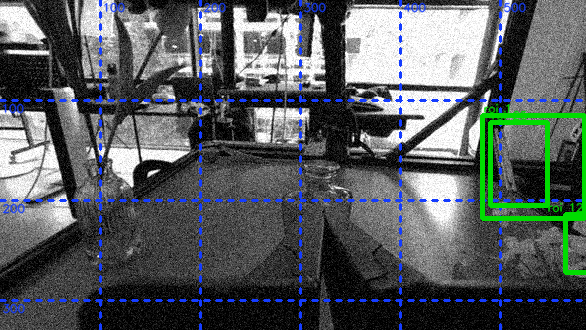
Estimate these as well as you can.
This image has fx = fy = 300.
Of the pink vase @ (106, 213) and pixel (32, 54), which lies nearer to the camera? the pink vase @ (106, 213)
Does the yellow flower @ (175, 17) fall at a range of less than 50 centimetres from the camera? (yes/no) yes
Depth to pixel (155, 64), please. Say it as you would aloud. three hundred thirty-eight centimetres
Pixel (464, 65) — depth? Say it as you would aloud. three hundred thirty-two centimetres
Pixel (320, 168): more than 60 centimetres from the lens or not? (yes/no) no
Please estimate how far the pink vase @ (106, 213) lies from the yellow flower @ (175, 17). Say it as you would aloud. twenty-five centimetres
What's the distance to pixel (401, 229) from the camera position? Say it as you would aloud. forty-seven centimetres
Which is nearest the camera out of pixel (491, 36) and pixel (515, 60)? pixel (515, 60)
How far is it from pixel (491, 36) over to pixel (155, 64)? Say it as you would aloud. three hundred seventy-four centimetres
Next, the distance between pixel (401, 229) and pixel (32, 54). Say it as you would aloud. two hundred forty-seven centimetres
